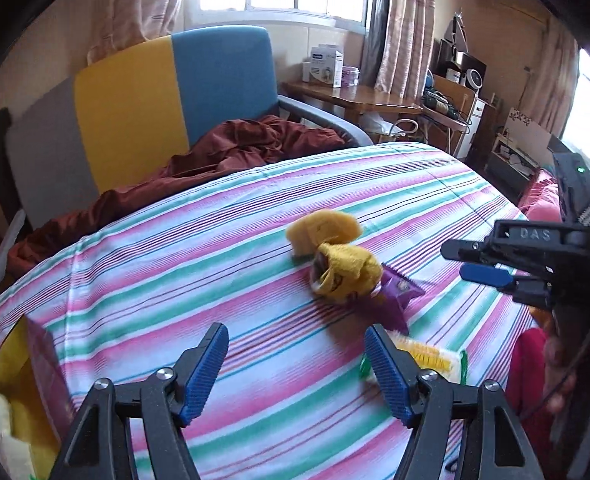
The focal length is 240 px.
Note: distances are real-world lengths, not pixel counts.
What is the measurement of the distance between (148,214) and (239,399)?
0.973 feet

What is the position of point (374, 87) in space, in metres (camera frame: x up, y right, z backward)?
(0.992, 0.503, -1.226)

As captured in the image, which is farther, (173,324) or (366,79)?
(366,79)

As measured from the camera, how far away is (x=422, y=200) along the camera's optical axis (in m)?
0.37

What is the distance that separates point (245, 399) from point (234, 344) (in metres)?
0.05

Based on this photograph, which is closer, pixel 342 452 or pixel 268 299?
pixel 342 452

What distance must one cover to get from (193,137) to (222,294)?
0.73 m

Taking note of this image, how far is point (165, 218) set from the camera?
0.31m

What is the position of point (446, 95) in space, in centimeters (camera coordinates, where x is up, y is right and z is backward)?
(123.3, 123.1, -136.8)

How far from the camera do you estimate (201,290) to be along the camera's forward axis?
230mm

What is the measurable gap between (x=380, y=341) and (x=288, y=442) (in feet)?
0.41

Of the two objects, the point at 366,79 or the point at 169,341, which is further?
the point at 366,79

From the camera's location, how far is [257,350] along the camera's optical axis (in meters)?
0.19

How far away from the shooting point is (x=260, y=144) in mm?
560

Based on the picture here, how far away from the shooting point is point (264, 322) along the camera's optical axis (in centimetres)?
21.0

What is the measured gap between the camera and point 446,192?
1.320ft

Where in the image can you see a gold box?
[13,363]

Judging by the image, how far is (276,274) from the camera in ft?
0.82
